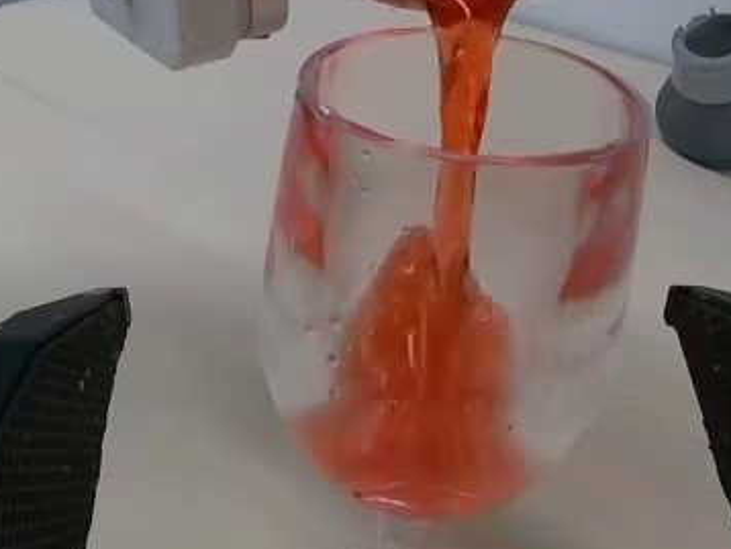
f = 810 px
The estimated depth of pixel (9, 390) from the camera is 0.07 m.
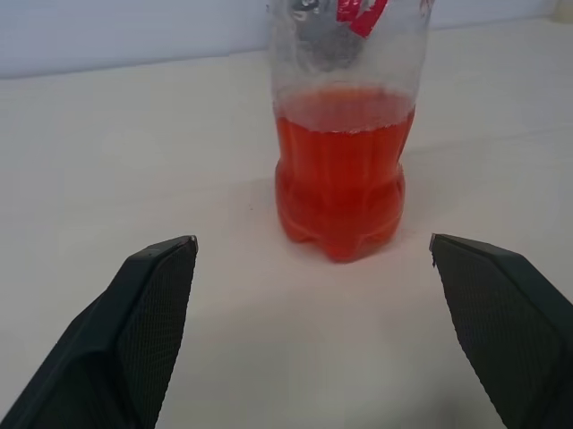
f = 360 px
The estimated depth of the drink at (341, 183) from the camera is 0.15 m.
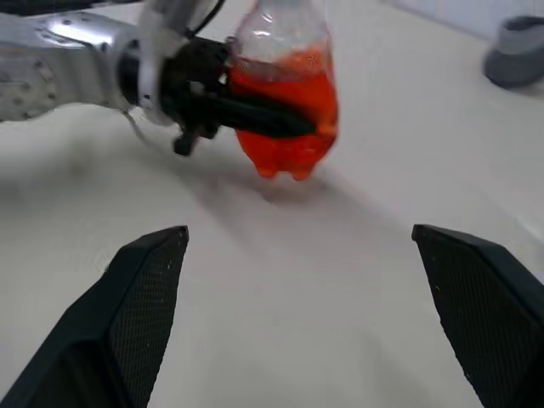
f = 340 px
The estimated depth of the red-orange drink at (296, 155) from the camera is 0.26 m.
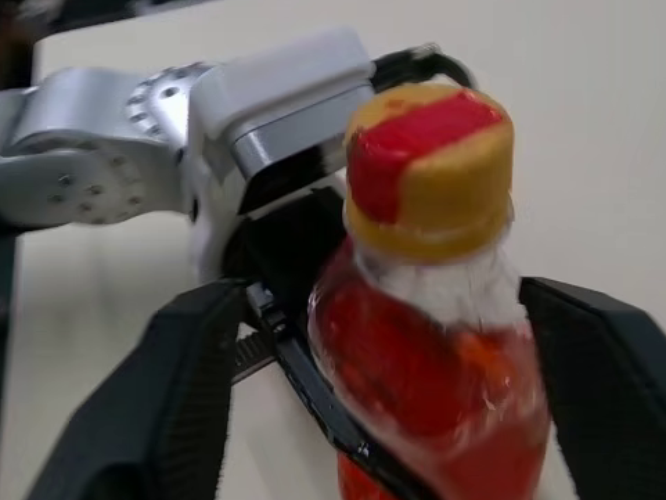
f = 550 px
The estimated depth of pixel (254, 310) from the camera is 0.17 m.
